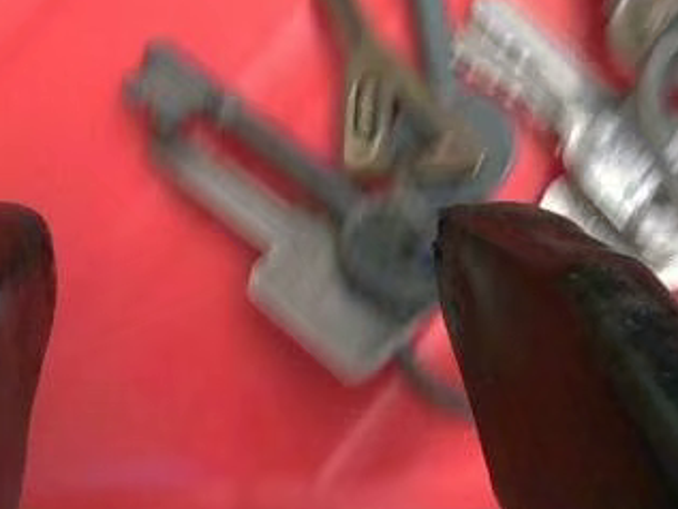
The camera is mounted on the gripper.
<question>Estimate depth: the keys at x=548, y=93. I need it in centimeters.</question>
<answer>About 12.8 centimeters</answer>
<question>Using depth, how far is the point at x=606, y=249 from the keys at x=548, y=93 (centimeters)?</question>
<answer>About 5.1 centimeters</answer>
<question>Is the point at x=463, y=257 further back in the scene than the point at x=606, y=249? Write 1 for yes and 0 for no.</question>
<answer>1</answer>
